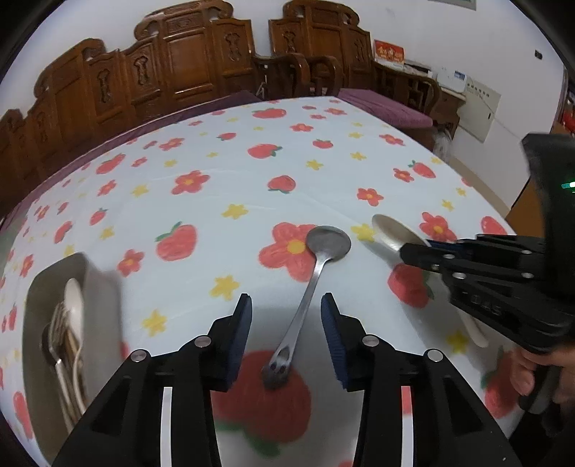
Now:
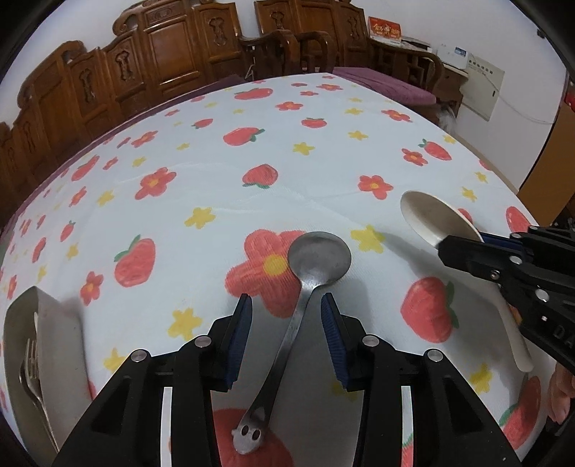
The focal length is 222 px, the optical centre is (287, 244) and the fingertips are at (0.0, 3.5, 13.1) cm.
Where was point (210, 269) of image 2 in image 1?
[245, 249]
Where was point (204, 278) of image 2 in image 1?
[241, 254]
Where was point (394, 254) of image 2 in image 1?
[382, 244]
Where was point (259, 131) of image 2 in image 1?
[278, 148]
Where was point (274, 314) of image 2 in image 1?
[296, 279]
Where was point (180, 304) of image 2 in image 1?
[222, 273]
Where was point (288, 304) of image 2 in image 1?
[306, 272]
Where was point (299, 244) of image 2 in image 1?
[313, 233]
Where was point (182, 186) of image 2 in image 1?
[216, 186]
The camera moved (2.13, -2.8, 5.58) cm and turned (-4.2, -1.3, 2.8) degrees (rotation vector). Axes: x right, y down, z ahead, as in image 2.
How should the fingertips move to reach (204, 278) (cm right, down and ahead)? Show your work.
Match in image 1: (241, 254)
Lens distortion: too large to triangulate
Depth by eye ≈ 15.0 cm
Right of the camera ≈ -6.0 cm
Down from the camera ≈ 2.4 cm
From the fingertips = (right, down, depth) - fingertips = (-6.0, 2.4, 15.0) - (0.0, 3.5, 13.1) = (-6.0, -1.1, 1.9) cm
Would closing now pinch that exact spot? no
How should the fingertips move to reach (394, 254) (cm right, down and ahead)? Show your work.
Match in image 1: (382, 244)
Lens distortion: small
Without the rotation = (382, 244) rotated by (4.2, 1.3, -2.8) degrees = (388, 223)
Disparity in y = 223 - 254 = -31 px
Pixels from centre = 223 - 244 = -21 px
Depth = (focal length × move down - pixels from centre × move ahead) / disparity = (222 × (-2.8) - (-21) × 5.58) / (-31) = (-621.6 - (-117.18)) / (-31) = -504.42 / (-31) = 16.3 cm
Right of the camera ≈ 8.6 cm
Down from the camera ≈ 0.8 cm
From the fingertips = (right, down, depth) - fingertips = (8.6, 0.8, 16.3) - (0.0, 3.5, 13.1) = (8.6, -2.7, 3.2) cm
Would closing now pinch that exact spot? no
